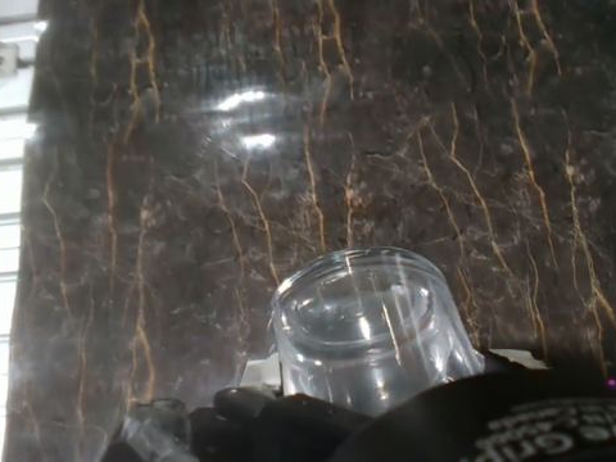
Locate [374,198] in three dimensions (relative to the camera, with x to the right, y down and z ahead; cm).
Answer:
(4.6, -2.3, 40.4)

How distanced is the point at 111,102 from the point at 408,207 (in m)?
0.240

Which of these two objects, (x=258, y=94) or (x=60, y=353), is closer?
(x=60, y=353)

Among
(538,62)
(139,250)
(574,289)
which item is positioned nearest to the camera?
(574,289)

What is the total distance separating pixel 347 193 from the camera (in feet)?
1.335

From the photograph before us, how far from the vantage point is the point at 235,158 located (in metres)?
0.422

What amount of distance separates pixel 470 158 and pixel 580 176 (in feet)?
0.236

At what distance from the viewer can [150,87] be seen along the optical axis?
44.7 cm

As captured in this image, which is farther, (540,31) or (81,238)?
(540,31)

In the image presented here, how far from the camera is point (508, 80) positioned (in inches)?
16.83

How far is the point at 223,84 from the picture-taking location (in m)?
0.443

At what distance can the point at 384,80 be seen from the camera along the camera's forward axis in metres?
0.434

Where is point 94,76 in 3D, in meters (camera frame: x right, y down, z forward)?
(-0.169, -0.122, 0.454)

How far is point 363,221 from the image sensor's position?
400mm

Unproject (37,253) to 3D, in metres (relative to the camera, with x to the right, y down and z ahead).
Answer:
(-0.193, 0.016, 0.408)

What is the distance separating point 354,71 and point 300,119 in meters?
0.056

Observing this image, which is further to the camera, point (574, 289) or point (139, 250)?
point (139, 250)

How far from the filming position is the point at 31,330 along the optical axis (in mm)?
389

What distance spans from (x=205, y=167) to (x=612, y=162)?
27.9 cm

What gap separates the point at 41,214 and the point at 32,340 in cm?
9.2

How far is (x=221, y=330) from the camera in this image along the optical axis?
1.249 feet

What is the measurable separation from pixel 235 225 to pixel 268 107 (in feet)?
0.314

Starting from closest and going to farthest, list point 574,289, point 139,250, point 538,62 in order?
1. point 574,289
2. point 139,250
3. point 538,62
